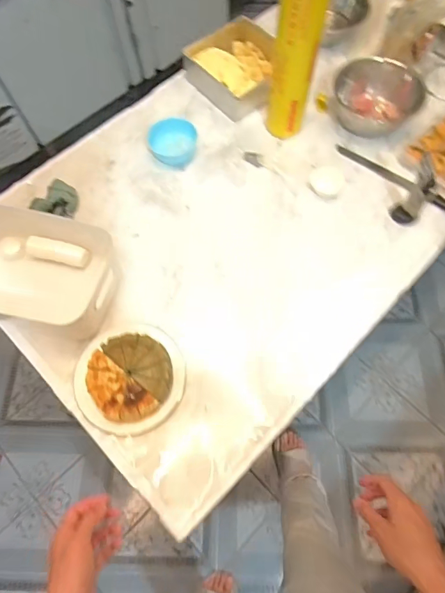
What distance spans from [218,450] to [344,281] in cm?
41.9

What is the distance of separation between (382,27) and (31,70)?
4.092ft

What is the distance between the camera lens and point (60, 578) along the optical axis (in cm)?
44.9

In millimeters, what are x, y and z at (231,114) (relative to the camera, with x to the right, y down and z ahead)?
(22, -455, 985)

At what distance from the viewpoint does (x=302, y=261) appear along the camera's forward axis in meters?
0.831

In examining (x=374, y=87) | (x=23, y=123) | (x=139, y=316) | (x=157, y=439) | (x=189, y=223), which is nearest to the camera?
(x=157, y=439)

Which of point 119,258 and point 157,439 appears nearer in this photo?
point 157,439

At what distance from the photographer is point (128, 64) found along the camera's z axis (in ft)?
5.838

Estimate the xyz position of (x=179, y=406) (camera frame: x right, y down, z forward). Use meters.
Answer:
(-0.079, 0.200, 0.718)

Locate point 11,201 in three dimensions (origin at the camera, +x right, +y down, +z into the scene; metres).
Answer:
(-0.470, -0.212, 0.880)

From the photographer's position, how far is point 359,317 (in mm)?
775

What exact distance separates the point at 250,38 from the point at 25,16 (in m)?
0.875

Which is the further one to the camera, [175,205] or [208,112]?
[208,112]

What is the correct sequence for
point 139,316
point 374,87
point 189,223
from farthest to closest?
point 374,87 → point 189,223 → point 139,316

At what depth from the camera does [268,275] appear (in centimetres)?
81.3

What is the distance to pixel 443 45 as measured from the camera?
3.338 ft

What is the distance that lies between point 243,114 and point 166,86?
8.52 inches

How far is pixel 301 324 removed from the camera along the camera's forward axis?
76.9 centimetres

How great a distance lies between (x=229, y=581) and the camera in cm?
124.4

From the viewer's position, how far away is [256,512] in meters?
1.344

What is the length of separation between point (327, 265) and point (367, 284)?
9.0cm

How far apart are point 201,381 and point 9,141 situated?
4.770ft

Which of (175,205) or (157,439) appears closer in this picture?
(157,439)
